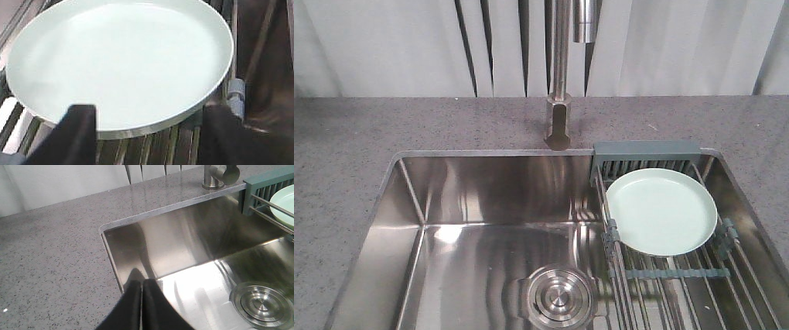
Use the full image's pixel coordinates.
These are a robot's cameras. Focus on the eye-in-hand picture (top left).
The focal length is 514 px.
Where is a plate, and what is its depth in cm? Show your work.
Position in the image: (122, 52)
Opposite edges: (7, 72), (233, 51)
Size in pixels = sqrt((233 - 7)**2 + (72 - 51)**2) = 227 px
Actual size ~ 17.6 cm
Distance = focal length * actual size / size in pixels = 514 * 17.6 / 227 = 39.9 cm
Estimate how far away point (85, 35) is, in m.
0.460
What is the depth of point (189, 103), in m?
0.378
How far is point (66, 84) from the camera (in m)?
0.410
